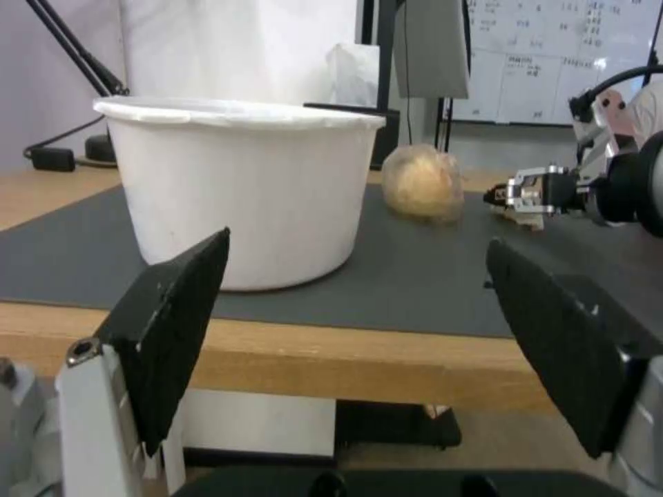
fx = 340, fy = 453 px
In this image, the depth of the bowl seen at (242, 186) is roughly 20 centimeters.
From where the picture was taken, pixel (168, 275) is about 10 centimeters away.
A string stretched from the bowl seen at (242, 186) to pixel (342, 271) would measure 11 centimeters.
The camera is separated from pixel (411, 187) by 40 centimeters.
As for pixel (240, 282) and pixel (342, 271), the farther away is pixel (342, 271).
Relative to the camera, pixel (553, 371) sits at a depth of 10 centimeters.
Taking depth into account, pixel (553, 371) and pixel (266, 226) are 16 centimeters apart.
The distance between the lens and pixel (391, 264) is 30 centimeters.
